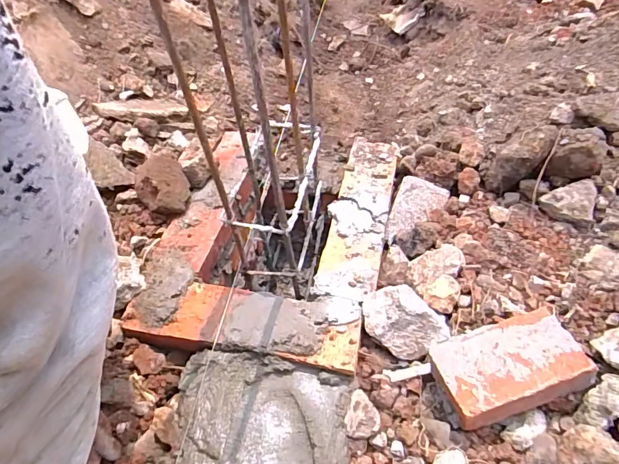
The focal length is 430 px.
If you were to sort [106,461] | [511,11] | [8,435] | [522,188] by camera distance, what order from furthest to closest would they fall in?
[511,11] → [522,188] → [106,461] → [8,435]

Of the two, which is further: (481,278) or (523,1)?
(523,1)

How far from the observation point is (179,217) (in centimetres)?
64.5

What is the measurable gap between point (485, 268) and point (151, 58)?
701 mm

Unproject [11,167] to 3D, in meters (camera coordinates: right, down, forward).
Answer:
(-0.094, -0.020, 0.135)

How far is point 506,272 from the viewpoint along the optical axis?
1.773ft

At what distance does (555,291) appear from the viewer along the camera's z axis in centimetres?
50.3

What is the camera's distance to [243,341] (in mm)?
504

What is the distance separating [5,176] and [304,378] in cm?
41.1

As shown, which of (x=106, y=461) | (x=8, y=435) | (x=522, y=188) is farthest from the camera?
(x=522, y=188)

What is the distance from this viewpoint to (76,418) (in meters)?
0.216

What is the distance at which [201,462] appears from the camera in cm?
44.0

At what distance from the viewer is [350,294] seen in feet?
1.750

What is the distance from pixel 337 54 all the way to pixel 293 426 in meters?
0.969

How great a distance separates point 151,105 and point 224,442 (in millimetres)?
591

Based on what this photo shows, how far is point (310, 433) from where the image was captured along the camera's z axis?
444 mm

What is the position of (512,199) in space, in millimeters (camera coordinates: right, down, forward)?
(296, -47, 627)

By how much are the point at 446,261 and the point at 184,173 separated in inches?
16.08

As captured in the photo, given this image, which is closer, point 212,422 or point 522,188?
point 212,422

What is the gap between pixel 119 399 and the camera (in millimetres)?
490

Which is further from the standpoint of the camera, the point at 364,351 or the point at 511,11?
the point at 511,11

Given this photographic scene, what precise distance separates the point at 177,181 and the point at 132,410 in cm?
32.4

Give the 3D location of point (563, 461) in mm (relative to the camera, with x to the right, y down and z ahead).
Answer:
(221, 201, 375)
